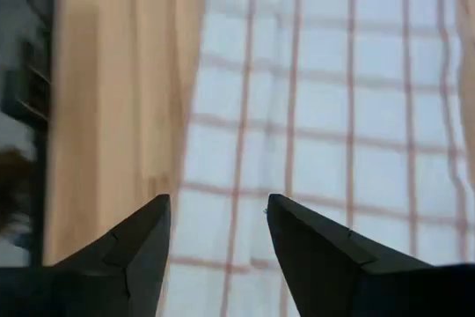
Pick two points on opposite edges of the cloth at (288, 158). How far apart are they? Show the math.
Real size ≈ 26.4 cm
Edges: (185, 158), (465, 158)
Size in the image = 465 - 185 = 280 px
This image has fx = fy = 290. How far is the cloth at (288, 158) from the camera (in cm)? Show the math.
Depth = focal length * real size / size in the image = 290 * 26.4 / 280 = 27.3 cm
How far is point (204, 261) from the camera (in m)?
0.26
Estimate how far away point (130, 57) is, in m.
0.30
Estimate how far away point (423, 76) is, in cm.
28.3
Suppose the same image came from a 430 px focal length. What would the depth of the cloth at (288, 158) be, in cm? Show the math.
Depth = focal length * real size / size in the image = 430 * 26.4 / 280 = 40.5 cm
